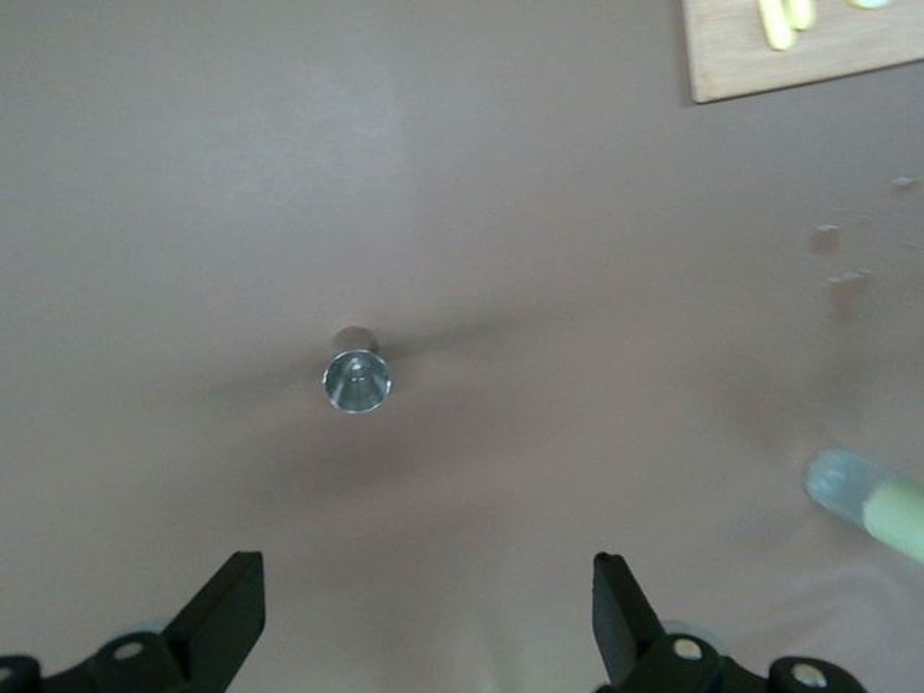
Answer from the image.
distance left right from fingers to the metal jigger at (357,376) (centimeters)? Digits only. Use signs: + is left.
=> 7.0
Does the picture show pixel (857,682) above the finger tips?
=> no
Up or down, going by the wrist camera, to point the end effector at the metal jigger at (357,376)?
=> up
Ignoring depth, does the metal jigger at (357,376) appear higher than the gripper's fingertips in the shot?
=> yes
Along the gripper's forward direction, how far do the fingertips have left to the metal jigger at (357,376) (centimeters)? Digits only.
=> 24.7
